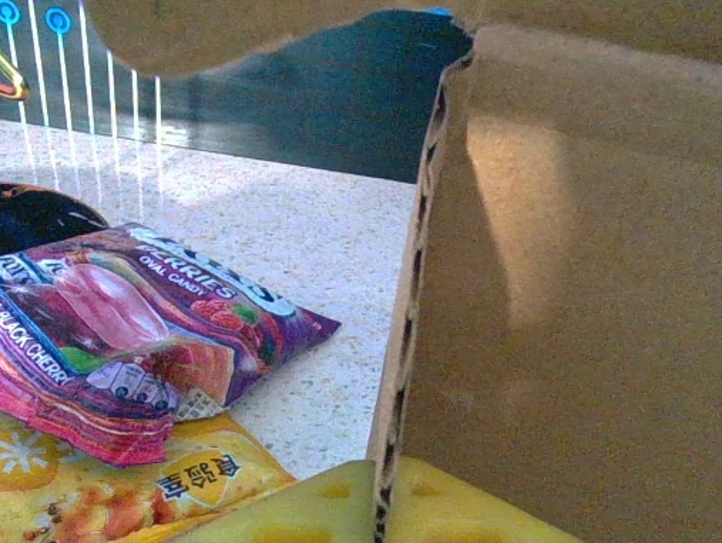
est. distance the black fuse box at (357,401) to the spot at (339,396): Black fuse box not found.
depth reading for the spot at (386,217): 44.3 cm.
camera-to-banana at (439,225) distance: Not in frame.
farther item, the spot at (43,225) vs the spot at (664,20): The spot at (43,225).
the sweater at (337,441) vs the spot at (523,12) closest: Not in the image.
